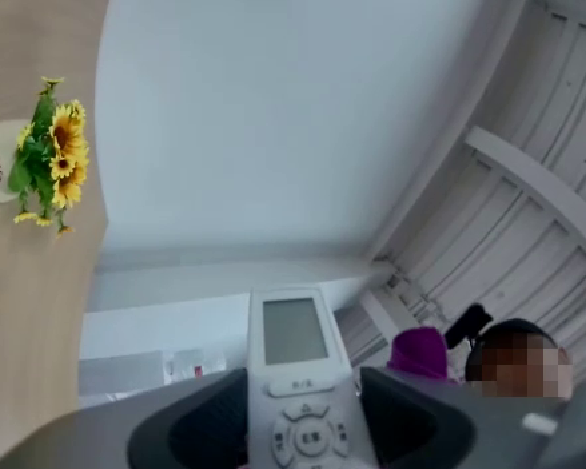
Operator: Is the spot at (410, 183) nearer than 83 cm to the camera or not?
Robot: no
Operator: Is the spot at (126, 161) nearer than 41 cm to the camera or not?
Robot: no
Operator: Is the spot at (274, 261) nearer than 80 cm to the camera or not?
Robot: no
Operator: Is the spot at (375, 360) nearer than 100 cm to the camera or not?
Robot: no
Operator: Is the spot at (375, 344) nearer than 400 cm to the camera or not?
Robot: yes
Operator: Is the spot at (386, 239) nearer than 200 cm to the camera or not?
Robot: yes
